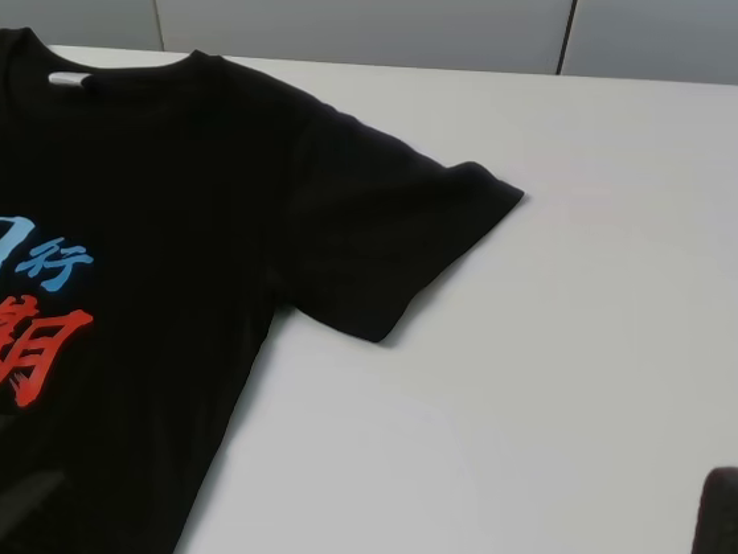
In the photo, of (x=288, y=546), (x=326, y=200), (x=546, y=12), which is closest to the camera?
(x=288, y=546)

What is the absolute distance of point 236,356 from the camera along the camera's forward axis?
45.3 centimetres

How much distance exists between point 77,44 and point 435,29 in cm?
32.0

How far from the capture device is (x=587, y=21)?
2.199ft

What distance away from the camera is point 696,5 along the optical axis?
656 mm

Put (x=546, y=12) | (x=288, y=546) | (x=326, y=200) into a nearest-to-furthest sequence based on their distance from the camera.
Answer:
(x=288, y=546) < (x=326, y=200) < (x=546, y=12)

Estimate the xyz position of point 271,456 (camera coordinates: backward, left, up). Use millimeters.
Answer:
(-412, 50, -92)

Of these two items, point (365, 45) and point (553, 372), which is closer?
point (553, 372)

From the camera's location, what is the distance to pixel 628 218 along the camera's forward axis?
539mm

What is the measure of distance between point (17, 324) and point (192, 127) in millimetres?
190

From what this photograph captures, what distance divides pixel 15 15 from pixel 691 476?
65.0 centimetres

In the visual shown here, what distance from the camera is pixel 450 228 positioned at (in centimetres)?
52.3

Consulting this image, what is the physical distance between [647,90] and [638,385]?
0.280 meters

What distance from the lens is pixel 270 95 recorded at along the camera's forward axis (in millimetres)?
591

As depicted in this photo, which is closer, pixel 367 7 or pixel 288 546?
pixel 288 546

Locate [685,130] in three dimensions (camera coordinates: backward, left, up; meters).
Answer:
(-0.604, -0.234, 0.108)

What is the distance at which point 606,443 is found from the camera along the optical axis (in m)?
0.428

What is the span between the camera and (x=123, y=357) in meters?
0.444

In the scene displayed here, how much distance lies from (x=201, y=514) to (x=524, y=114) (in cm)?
37.5

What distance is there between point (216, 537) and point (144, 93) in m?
0.336

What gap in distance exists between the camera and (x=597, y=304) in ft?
1.608

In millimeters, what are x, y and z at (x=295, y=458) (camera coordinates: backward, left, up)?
(-413, 38, -93)

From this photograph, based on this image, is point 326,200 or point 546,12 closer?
point 326,200
